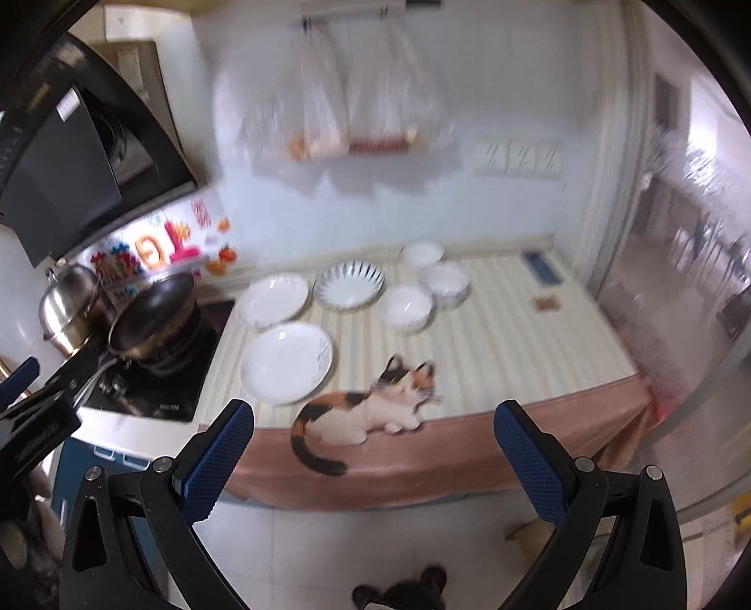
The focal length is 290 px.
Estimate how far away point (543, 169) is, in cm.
57.7
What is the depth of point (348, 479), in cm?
40.5
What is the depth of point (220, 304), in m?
0.767
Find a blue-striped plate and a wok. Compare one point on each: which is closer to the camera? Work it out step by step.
Blue-striped plate: pixel (349, 285), depth ~ 74.4 cm
Wok: pixel (152, 316), depth ~ 63.5 cm
Comparison: 63.5 < 74.4
Answer: wok
